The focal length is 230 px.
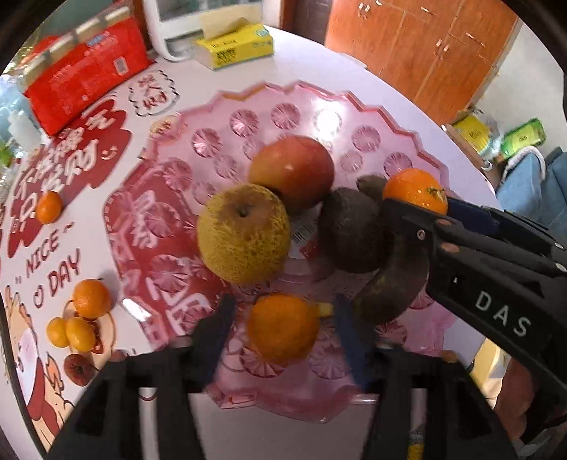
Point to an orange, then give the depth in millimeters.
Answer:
(282, 328), 106 millimeters

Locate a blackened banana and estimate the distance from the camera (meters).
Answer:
(393, 291), 0.135 meters

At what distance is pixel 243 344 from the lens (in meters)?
0.13

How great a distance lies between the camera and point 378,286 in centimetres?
13.9

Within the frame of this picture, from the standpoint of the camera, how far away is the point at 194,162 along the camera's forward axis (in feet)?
0.61

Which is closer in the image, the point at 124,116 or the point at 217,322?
the point at 217,322

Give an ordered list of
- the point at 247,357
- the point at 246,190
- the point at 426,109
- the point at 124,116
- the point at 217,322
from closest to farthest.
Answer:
the point at 217,322
the point at 247,357
the point at 246,190
the point at 124,116
the point at 426,109

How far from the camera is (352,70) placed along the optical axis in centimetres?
37.1

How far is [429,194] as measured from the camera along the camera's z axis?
11.2 centimetres

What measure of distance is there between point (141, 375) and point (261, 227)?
10.3 cm

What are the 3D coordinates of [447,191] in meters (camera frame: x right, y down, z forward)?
(0.148, -0.037, 0.164)

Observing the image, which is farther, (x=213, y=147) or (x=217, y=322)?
(x=213, y=147)

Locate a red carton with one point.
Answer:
[86, 72]

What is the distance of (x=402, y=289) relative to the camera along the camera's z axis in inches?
5.27

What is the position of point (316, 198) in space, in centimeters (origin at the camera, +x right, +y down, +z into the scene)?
(2.6, -2.5, 17.7)

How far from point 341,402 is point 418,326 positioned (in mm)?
75

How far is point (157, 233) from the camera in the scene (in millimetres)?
147

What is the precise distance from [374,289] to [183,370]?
12.4 centimetres

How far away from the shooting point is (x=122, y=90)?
0.32m

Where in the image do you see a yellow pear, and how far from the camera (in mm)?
(243, 234), 132 mm

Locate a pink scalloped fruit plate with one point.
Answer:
[319, 114]

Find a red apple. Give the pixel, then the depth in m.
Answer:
[293, 173], 0.163 m

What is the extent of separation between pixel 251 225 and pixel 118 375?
107mm
